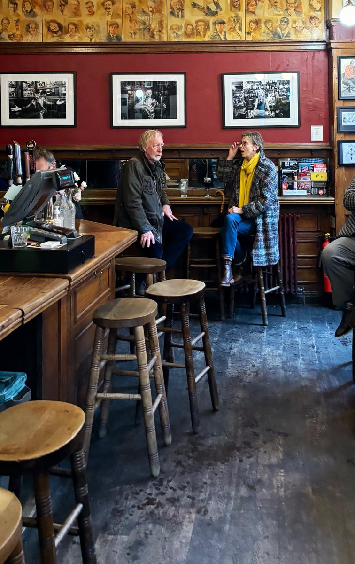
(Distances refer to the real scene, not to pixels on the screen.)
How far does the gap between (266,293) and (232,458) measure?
9.66 ft

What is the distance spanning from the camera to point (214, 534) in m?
2.17

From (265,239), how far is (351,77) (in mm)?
1986

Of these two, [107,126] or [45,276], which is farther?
[107,126]

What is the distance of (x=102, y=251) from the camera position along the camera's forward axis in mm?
2799

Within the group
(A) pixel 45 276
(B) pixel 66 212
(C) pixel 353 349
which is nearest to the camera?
(A) pixel 45 276

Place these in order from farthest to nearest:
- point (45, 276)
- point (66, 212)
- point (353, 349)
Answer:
point (353, 349)
point (66, 212)
point (45, 276)

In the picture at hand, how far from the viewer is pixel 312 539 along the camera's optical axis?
83.9 inches

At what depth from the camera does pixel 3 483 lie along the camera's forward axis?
223cm

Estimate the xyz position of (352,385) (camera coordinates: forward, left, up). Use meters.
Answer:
(3.66, -1.12, -0.66)

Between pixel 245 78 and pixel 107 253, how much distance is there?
12.6ft

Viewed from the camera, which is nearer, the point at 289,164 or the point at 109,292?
the point at 109,292

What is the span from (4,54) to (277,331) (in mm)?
4010

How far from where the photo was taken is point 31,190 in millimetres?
2391

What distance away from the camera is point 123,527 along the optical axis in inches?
87.0

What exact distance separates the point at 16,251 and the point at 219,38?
4.47 meters

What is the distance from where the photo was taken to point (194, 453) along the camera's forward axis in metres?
2.81

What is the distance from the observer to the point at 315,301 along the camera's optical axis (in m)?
5.94

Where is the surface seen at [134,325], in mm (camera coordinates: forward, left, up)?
(2553, 193, -195)

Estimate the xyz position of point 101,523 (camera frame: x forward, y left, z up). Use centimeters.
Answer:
(223, 29, -94)

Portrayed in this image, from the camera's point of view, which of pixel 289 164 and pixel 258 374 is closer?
pixel 258 374

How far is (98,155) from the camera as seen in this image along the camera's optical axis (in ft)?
19.9

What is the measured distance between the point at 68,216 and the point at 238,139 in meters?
3.37
